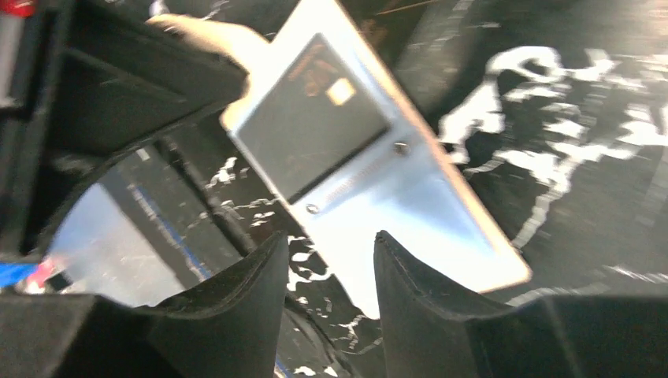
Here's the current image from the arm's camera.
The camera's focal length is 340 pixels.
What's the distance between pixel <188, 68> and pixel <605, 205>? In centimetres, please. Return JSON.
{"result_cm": 18.4}

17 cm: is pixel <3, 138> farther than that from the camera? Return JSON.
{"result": false}

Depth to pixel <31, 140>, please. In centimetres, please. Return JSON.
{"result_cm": 11.2}

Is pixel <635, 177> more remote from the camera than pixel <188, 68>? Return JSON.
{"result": false}

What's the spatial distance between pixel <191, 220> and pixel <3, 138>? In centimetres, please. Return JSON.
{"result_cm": 19.5}

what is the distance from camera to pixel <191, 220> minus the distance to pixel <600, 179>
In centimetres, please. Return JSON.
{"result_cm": 17.1}

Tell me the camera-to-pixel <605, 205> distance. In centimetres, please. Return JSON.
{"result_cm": 12.9}

